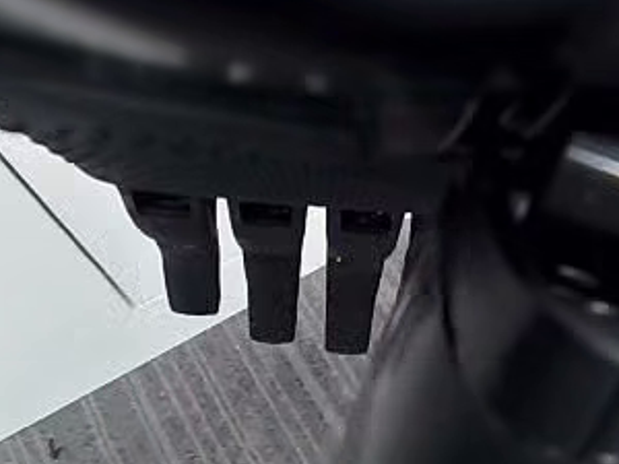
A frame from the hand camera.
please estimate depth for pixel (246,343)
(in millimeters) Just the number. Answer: 678
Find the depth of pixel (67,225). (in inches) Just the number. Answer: 21.3
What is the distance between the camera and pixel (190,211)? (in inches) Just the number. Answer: 4.6
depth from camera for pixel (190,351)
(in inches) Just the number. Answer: 26.9
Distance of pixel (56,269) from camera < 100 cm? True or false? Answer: True.
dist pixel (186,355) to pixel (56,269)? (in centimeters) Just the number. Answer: 17.2
